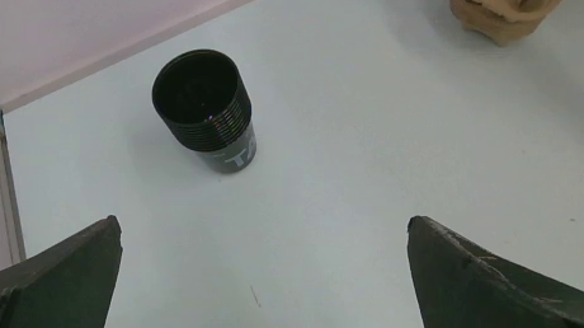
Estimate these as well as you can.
From what you can see, is the dark coffee cup too wide to fit between fingers opened to 20 centimeters? (yes/no)
no
Please say which way the dark coffee cup must be moved horizontally for it to be centred in this photo.
right
